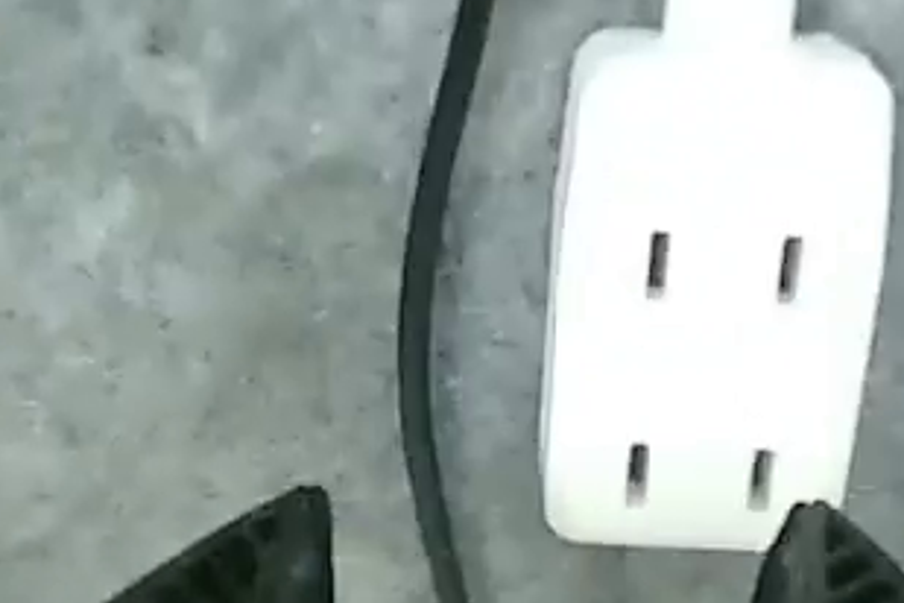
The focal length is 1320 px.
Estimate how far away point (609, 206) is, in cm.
13.9
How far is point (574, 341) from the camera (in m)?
0.146
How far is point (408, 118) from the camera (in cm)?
14.3
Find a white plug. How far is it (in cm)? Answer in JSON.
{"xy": [724, 159], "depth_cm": 13.7}
